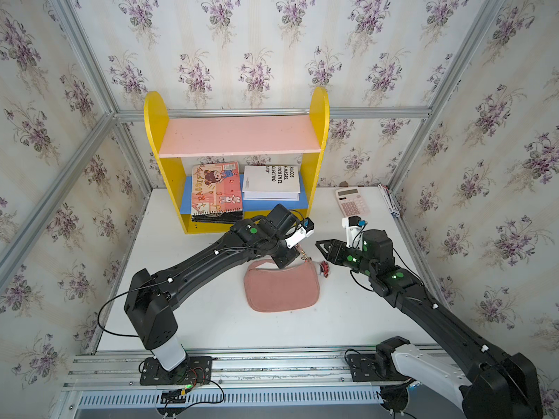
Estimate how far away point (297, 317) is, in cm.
85.2
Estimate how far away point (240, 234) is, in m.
0.55
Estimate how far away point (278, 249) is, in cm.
64.1
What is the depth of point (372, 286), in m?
0.61
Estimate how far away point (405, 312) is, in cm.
55.0
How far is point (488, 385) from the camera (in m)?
0.39
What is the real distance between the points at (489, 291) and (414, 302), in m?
0.45
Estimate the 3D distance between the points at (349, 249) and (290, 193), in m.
0.36
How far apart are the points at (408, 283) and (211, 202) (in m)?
0.69
